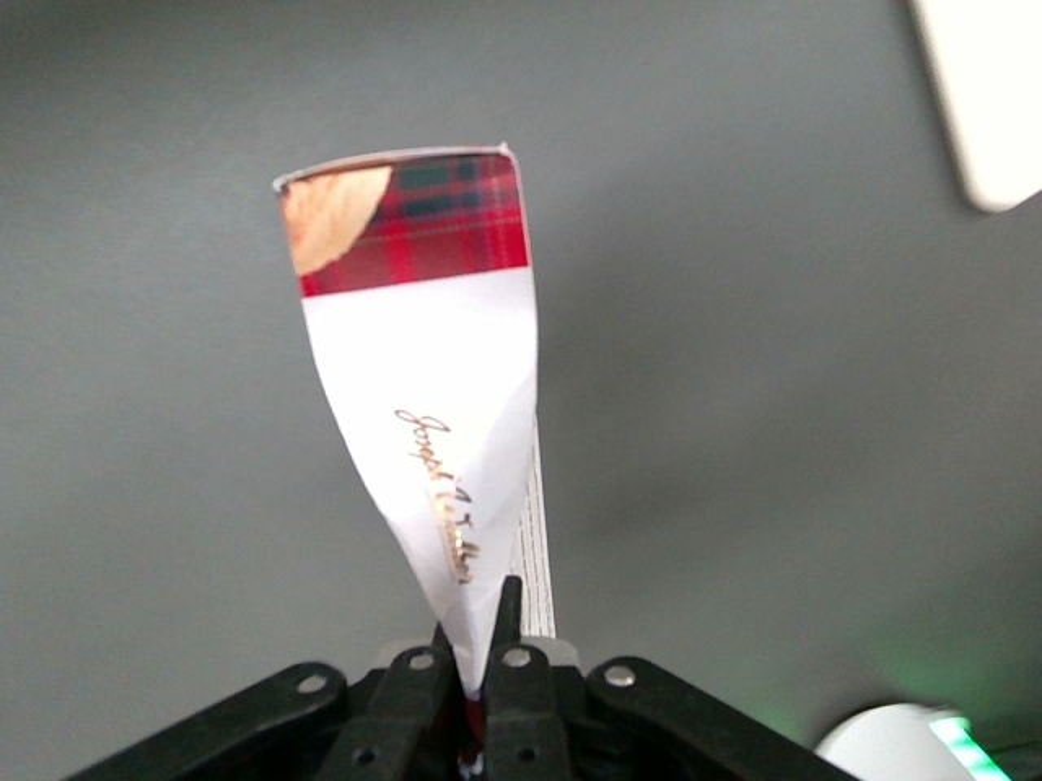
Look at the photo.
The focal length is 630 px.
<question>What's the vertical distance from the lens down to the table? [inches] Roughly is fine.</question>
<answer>18 in</answer>
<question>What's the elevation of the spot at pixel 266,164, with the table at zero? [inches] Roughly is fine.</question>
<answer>0 in</answer>
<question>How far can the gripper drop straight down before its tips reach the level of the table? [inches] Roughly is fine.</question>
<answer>12 in</answer>
